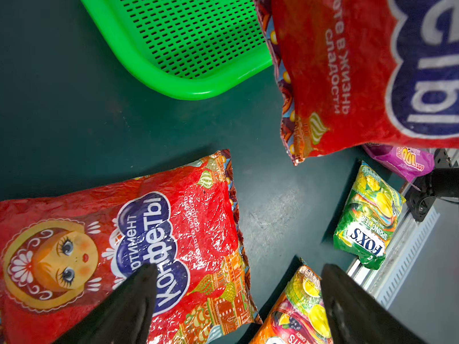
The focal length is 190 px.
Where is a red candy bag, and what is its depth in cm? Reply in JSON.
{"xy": [60, 248], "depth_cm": 16.5}
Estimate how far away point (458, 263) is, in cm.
49.5
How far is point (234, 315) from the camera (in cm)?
24.2
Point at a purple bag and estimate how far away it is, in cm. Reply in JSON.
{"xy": [410, 162], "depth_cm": 34.2}
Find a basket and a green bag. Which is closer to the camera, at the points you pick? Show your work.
Basket: pixel (192, 47), depth ≈ 26.5 cm
Green bag: pixel (367, 222), depth ≈ 33.8 cm
Compare the depths: 26.5 < 33.8
Closer to the camera: basket
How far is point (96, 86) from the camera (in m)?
0.224
